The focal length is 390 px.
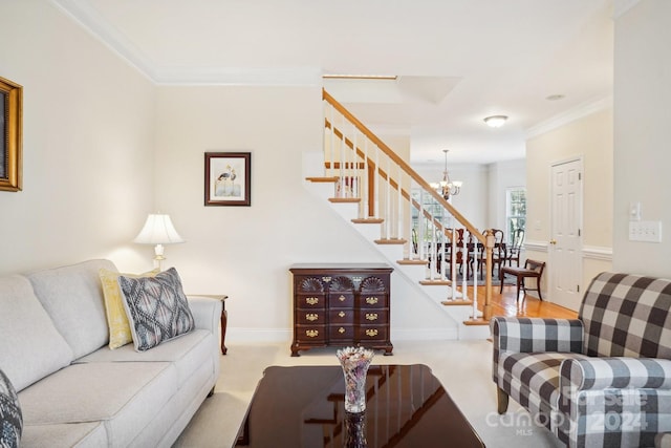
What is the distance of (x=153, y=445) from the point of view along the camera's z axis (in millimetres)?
1712

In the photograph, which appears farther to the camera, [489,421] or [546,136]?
[546,136]

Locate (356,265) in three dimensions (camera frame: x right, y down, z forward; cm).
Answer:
(21, 41, 381)

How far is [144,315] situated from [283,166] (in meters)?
2.15

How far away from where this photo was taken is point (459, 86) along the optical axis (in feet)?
14.0

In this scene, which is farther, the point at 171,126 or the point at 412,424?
the point at 171,126

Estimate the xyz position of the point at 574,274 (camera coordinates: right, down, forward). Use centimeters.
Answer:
(318, 67, 514)

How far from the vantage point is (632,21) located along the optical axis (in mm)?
2457

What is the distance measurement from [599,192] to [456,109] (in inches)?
80.1

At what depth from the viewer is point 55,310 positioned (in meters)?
2.00

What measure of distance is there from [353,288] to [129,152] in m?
2.36

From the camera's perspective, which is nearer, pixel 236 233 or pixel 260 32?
pixel 260 32

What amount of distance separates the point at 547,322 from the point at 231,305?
9.41 ft

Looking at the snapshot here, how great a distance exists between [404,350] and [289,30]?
118 inches

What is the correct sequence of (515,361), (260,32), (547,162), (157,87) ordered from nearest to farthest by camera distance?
(515,361) → (260,32) → (157,87) → (547,162)

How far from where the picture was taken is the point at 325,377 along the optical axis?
201cm

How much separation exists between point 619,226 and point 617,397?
131 cm

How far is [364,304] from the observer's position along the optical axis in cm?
356

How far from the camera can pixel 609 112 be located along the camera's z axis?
458 cm

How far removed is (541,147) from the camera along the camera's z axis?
5.99 metres

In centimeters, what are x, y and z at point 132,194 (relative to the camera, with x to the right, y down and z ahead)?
(-184, -27, 350)

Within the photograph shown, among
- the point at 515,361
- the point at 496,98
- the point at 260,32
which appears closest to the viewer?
the point at 515,361

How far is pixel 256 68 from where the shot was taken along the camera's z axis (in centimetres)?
384
